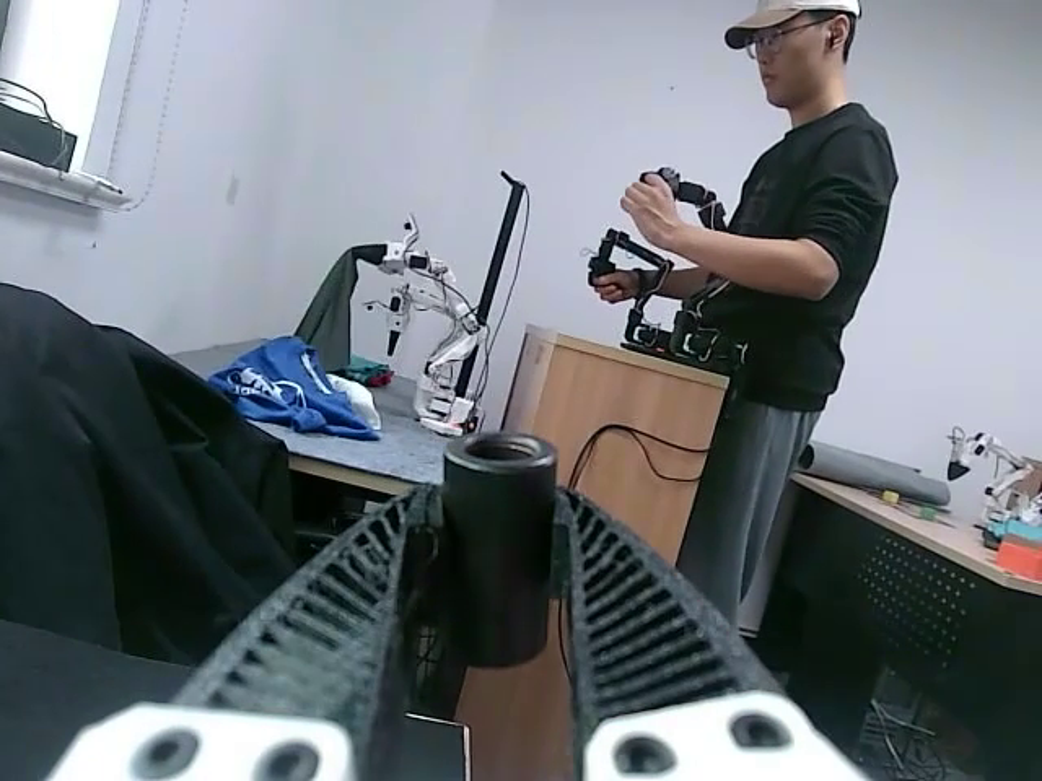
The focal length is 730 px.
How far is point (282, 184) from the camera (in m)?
1.90
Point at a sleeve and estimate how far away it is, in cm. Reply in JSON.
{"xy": [852, 179], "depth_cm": 125.7}
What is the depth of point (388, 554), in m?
0.11
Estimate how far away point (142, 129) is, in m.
1.13
